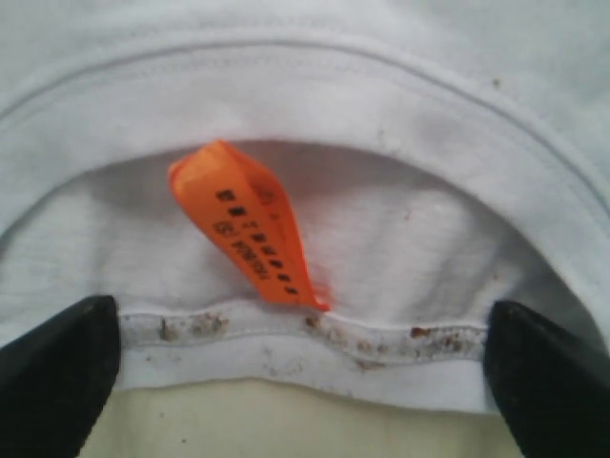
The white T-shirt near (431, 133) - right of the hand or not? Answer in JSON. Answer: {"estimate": true}
